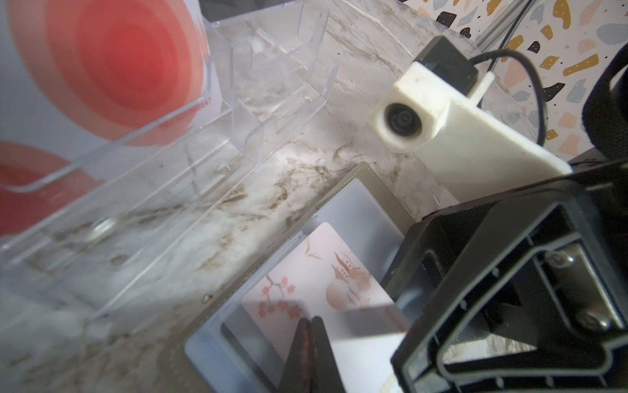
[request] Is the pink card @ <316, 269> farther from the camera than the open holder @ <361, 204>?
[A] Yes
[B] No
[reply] [B] No
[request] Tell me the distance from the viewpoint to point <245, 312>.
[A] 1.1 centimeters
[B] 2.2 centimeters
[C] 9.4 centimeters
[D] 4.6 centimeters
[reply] [C] 9.4 centimeters
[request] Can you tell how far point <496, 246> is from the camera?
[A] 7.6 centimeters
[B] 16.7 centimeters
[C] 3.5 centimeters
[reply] [A] 7.6 centimeters
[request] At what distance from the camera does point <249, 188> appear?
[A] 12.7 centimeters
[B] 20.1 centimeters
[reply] [A] 12.7 centimeters
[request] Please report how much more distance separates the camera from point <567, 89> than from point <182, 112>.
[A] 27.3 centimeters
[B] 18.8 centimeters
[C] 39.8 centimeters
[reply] [C] 39.8 centimeters
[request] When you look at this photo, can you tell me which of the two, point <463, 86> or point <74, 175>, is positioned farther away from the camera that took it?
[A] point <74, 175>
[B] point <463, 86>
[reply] [B] point <463, 86>
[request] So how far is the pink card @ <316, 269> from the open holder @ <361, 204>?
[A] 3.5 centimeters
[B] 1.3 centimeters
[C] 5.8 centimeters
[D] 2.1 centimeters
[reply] [C] 5.8 centimeters
